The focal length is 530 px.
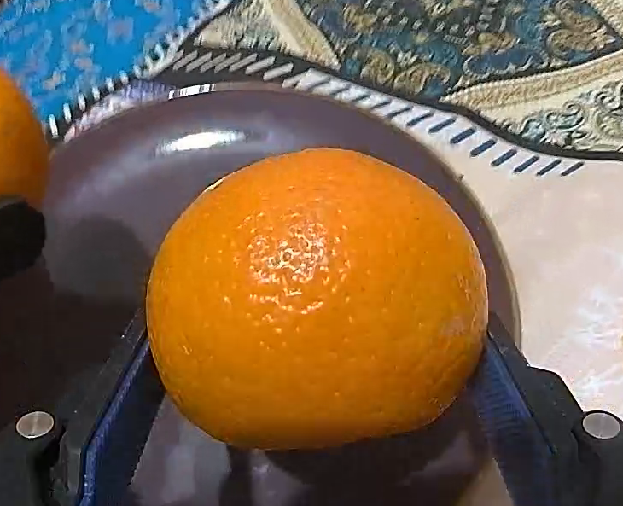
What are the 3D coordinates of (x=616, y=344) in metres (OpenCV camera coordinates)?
(0.099, 0.032, 0.151)

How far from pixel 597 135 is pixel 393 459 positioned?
6.41 inches

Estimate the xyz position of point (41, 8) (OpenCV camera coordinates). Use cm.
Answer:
(-23.2, -20.1, 37.1)

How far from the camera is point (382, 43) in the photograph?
0.251 m

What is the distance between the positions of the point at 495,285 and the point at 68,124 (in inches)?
8.06

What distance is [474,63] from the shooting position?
232 mm

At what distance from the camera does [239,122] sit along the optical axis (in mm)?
204

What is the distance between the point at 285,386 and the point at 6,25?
1.480 feet

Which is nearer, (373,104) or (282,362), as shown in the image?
(282,362)

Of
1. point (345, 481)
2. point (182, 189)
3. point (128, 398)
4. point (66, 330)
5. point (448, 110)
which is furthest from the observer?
point (448, 110)

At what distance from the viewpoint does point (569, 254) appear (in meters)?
0.172

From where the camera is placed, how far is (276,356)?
0.273ft

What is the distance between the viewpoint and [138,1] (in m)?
0.343

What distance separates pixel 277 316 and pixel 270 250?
0.43 inches

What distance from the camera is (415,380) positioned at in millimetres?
87

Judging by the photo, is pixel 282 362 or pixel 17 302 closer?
pixel 282 362

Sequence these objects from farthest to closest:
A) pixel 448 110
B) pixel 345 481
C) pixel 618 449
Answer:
pixel 448 110, pixel 345 481, pixel 618 449

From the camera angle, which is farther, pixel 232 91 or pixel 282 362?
pixel 232 91

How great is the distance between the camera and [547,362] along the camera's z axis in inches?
6.15

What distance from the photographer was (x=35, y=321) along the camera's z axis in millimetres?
175

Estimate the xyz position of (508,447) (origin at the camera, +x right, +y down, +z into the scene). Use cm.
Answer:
(3.5, 3.6, 8.6)

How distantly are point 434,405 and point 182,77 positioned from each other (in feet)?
0.718
